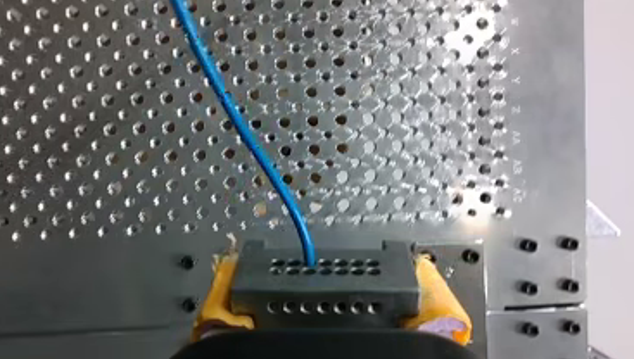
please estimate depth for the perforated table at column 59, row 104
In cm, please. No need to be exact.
Roughly 36 cm

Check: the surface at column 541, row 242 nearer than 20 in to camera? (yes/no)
Yes

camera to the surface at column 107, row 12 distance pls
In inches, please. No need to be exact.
Roughly 14 in

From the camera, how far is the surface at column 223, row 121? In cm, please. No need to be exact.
Roughly 37 cm

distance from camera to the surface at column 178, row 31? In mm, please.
Roughly 363 mm

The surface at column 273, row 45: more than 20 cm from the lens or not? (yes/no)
Yes

